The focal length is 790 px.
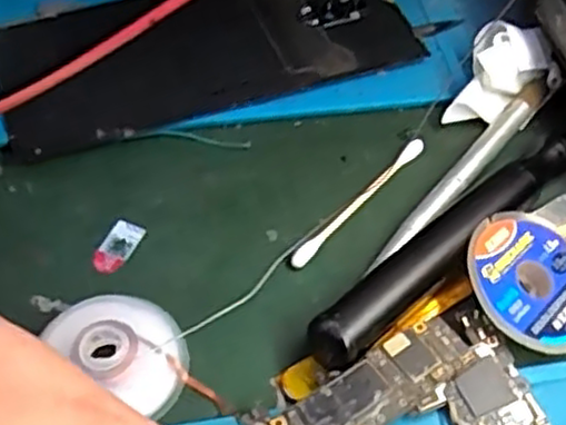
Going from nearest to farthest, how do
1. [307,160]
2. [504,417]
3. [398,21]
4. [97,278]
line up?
[504,417] < [97,278] < [307,160] < [398,21]

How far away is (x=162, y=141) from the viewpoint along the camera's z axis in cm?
28.4

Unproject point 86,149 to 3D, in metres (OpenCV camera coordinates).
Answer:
(-0.070, -0.022, 0.281)

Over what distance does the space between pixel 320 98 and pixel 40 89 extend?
102 mm

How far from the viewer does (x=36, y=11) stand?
1.034 feet

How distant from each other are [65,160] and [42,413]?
5.26 inches

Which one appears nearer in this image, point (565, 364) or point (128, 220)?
point (565, 364)

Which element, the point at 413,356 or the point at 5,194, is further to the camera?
the point at 5,194

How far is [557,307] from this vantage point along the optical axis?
24.0 centimetres

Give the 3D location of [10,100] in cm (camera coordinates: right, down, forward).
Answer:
(-8.7, -3.6, 25.4)

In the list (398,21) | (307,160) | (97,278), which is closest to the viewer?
(97,278)

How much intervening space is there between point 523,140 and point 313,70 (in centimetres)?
8.2

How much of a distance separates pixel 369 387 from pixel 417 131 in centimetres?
10.9

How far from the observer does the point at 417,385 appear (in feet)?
0.725

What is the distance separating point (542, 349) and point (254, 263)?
0.092 metres

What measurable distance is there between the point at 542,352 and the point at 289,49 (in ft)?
0.483

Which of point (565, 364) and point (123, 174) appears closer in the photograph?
point (565, 364)

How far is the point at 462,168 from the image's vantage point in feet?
0.900

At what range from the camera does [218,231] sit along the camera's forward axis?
26.1 cm

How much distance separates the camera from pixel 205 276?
0.824 feet

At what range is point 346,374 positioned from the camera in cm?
22.2

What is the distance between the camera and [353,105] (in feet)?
0.979

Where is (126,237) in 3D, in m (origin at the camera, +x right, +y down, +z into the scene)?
(-0.051, 0.008, 0.259)
